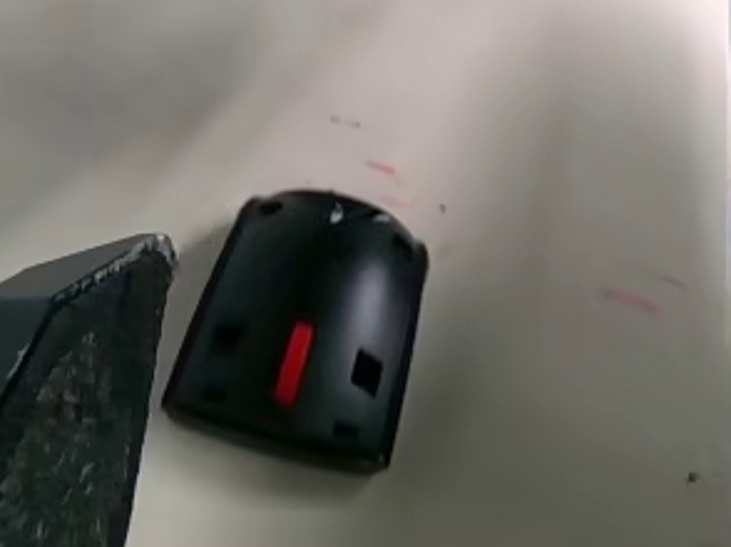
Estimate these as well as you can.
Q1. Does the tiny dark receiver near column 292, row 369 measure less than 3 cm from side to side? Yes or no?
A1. no

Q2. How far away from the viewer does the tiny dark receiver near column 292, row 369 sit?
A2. 24.5 cm

